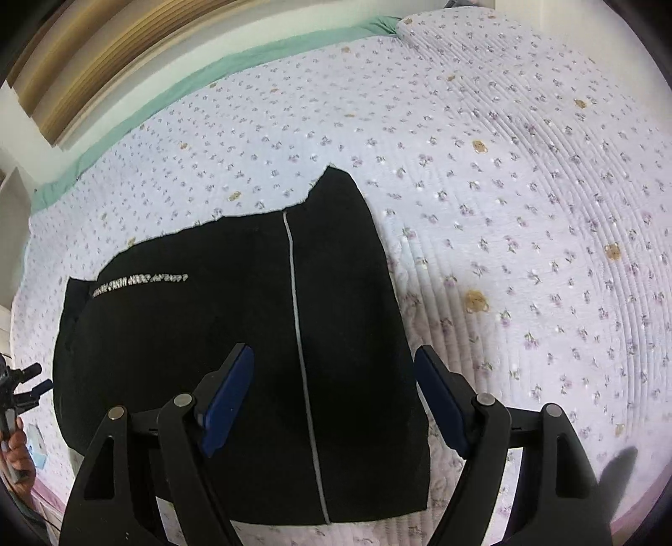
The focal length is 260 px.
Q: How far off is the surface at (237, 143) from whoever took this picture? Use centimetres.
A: Roughly 37.7 centimeters
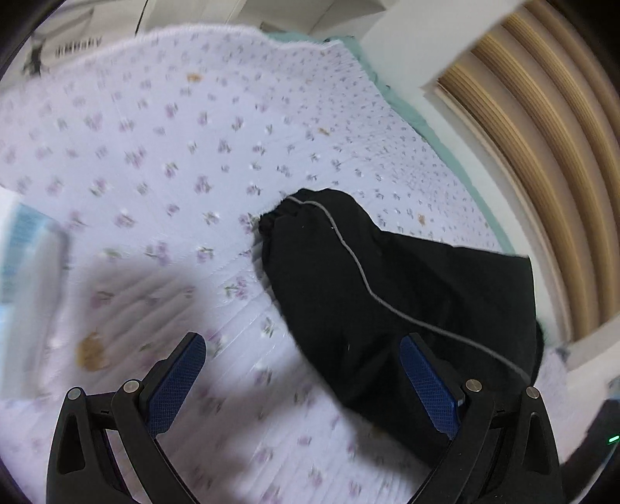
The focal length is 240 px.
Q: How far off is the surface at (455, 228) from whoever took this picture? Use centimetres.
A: Roughly 46.1 centimeters
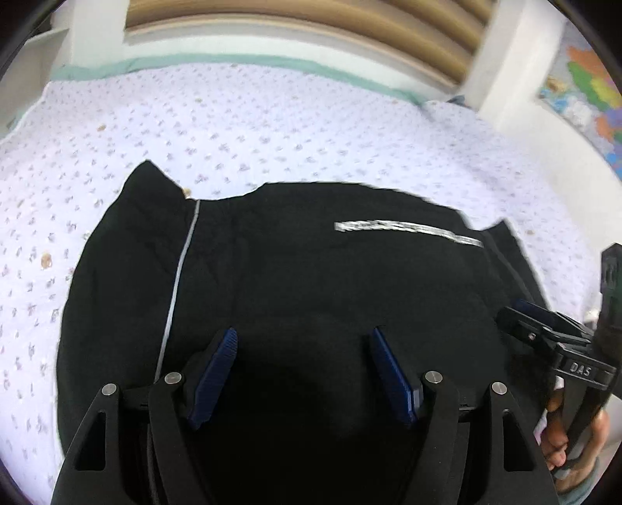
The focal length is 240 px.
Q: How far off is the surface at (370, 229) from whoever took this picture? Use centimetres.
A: Roughly 17.9 centimeters
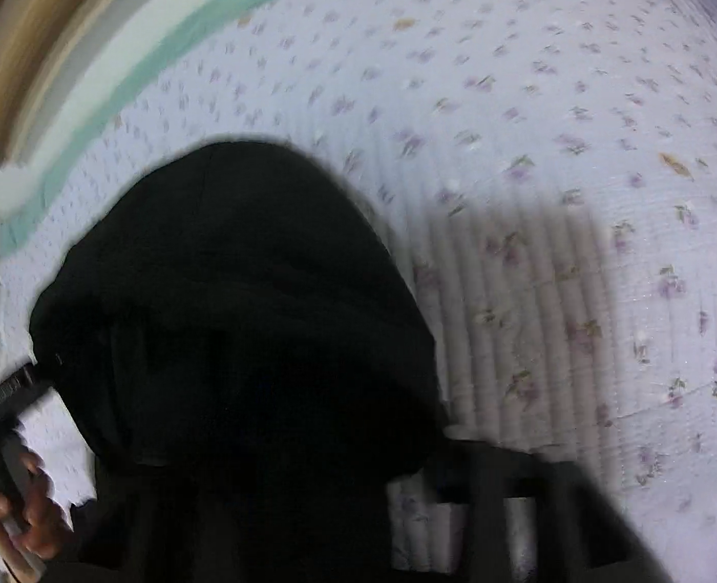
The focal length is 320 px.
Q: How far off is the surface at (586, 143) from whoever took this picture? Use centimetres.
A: Roughly 12.0 centimeters
